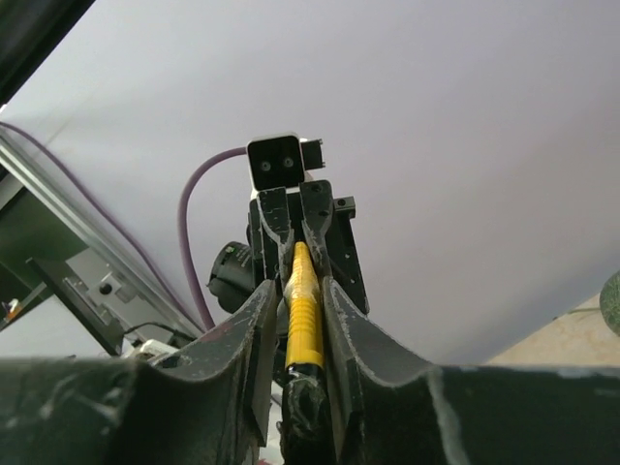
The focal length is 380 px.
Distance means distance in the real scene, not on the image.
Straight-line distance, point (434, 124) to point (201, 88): 40 cm.
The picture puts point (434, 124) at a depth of 65 cm.
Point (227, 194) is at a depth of 70 cm.
